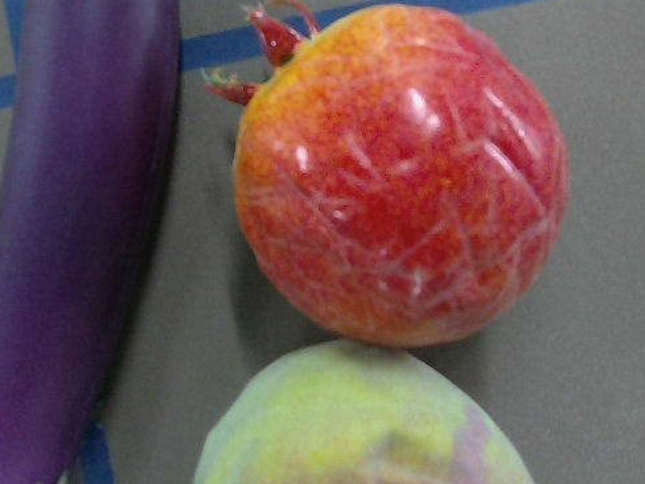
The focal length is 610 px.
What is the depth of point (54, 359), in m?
0.164
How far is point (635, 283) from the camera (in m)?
0.186
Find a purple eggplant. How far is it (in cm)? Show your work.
Pixel: (97, 69)
Edge pixels: (3, 172), (159, 200)
Apparent span = sqrt((159 - 3)**2 + (200 - 172)**2) = 158 px
Real span ~ 4.4 cm
Depth = focal length * real span / apparent span = 610 * 4.4 / 158 = 17.0 cm
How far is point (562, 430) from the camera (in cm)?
18.6
